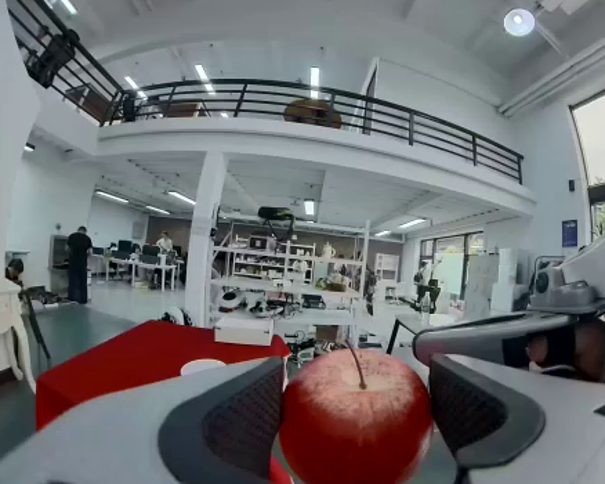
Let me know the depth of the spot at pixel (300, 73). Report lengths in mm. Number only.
4436

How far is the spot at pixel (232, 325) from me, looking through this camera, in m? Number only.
0.906

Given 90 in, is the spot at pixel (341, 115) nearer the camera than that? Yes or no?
No.

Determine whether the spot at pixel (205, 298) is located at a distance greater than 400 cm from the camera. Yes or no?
No.

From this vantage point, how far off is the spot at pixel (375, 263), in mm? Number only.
6297

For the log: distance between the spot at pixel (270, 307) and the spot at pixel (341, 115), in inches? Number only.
125.3

